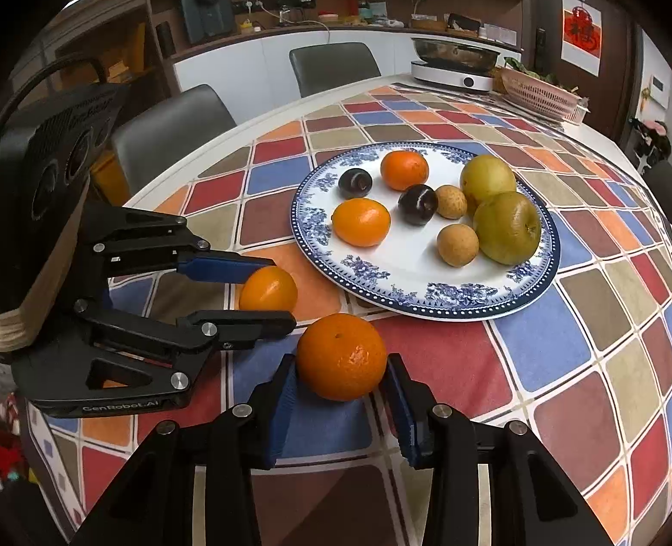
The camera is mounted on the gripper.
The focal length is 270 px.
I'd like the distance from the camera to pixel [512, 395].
Pixel [512, 395] sits about 0.10 meters away.
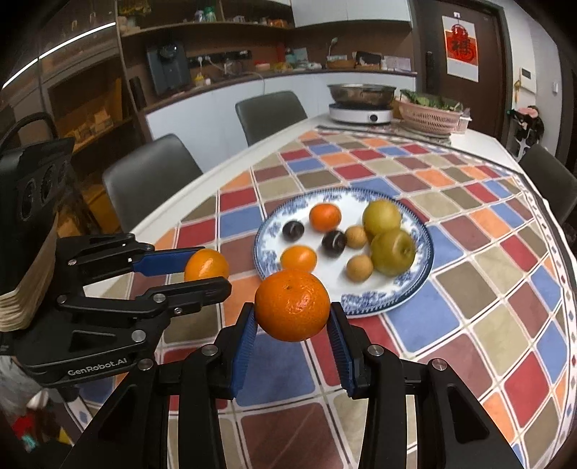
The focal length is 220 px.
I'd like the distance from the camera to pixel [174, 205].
Pixel [174, 205] sits about 0.42 meters away.
